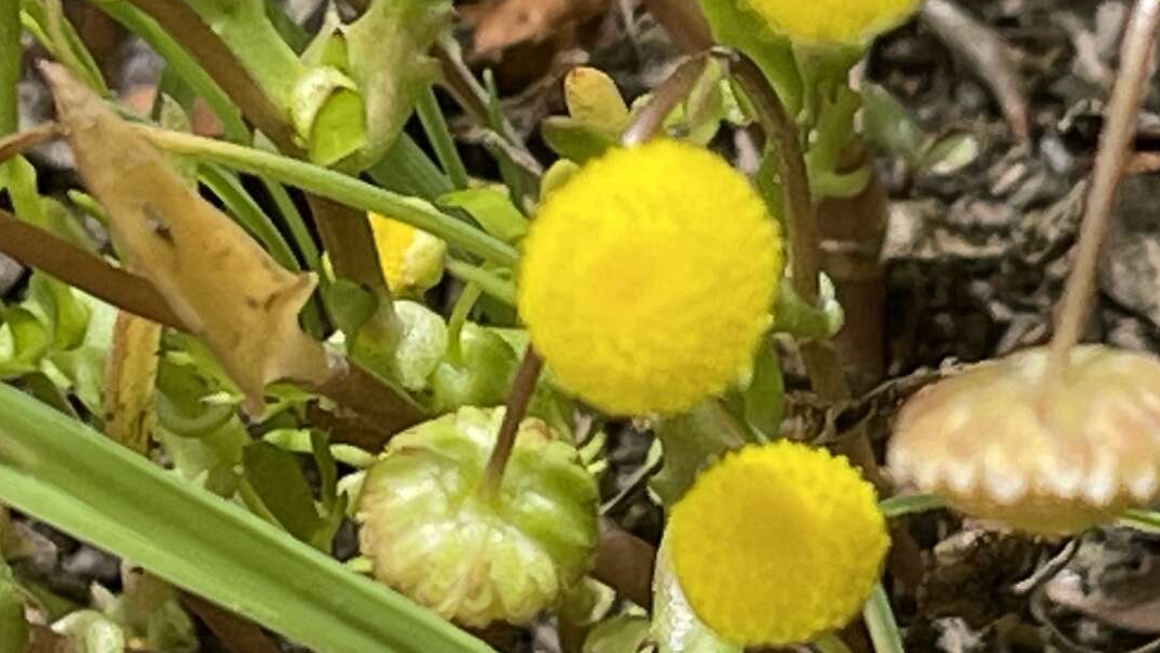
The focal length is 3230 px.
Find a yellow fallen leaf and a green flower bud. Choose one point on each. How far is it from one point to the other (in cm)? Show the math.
Yellow fallen leaf: at (188, 250), depth ≈ 11.2 cm
Green flower bud: at (478, 519), depth ≈ 11.5 cm
Gap in the image plane ≈ 1.4 cm
Depth gap = 11.5 − 11.2 = 0.3 cm
Distance = √(gap in the image plane² + depth gap²) = √(1.4² + 0.3²) = 1.4 cm
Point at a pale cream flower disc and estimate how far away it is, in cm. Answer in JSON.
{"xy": [1060, 440], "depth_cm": 10.5}
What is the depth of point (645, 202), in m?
0.101
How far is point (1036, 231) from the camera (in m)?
0.161
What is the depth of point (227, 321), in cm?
11.3
